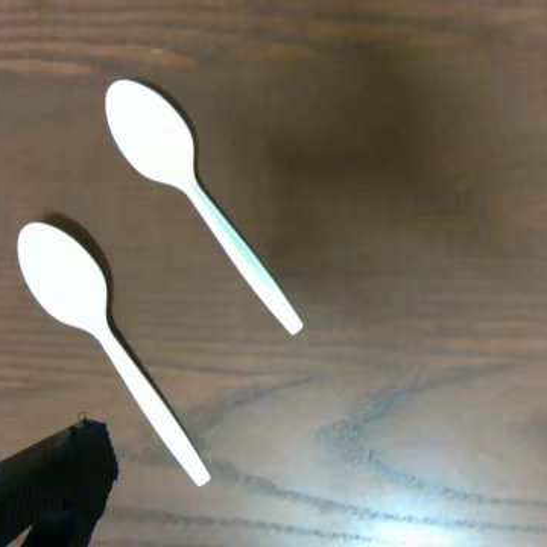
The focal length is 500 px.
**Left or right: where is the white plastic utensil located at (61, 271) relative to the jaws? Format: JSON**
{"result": "left"}

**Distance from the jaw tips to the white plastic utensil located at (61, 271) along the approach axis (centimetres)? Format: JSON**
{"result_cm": 17.9}

